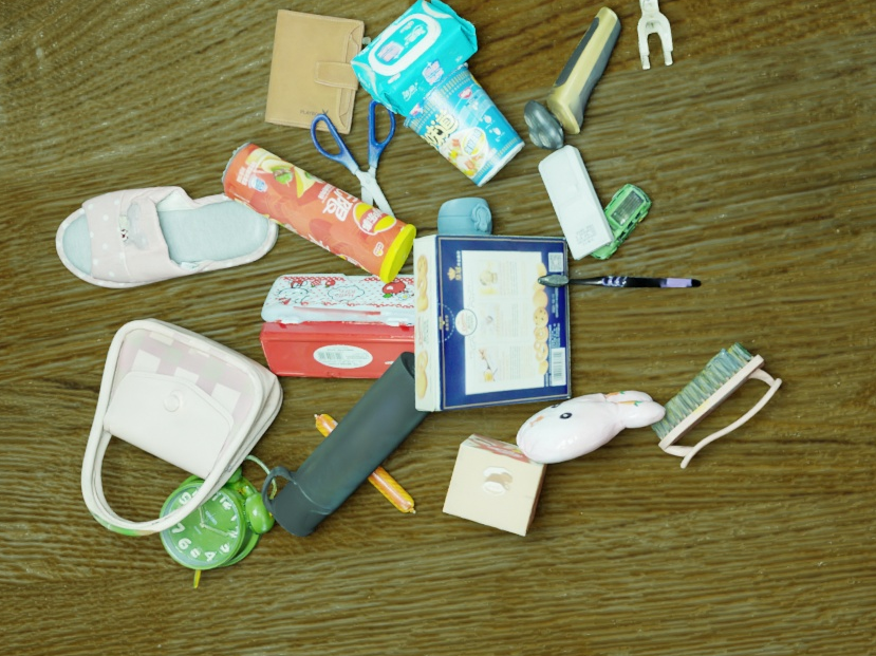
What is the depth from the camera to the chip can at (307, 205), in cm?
109.1
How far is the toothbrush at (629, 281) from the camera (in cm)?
105.7
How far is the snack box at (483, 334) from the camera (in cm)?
103.5
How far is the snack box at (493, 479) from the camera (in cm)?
107.0
